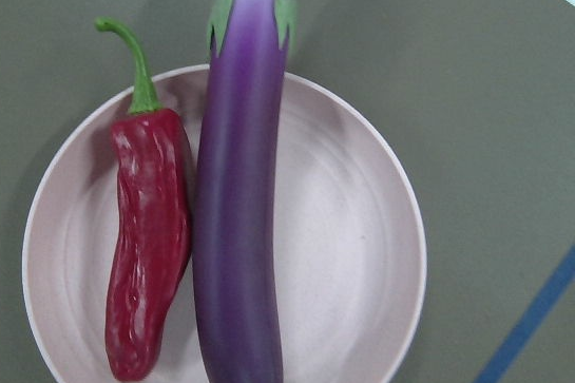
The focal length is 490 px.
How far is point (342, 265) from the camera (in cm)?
25.7
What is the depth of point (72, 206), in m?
0.259
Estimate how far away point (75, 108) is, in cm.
27.9
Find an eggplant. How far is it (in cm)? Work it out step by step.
Pixel: (254, 6)
Endpoints: (198, 157), (274, 160)
Size in pixels = √((274 - 198)² + (160 - 157)²) = 76 px
Physical size ≈ 3.5 cm
Depth = focal length · physical size / size in pixels = 490 · 3.5 / 76 = 22.6 cm
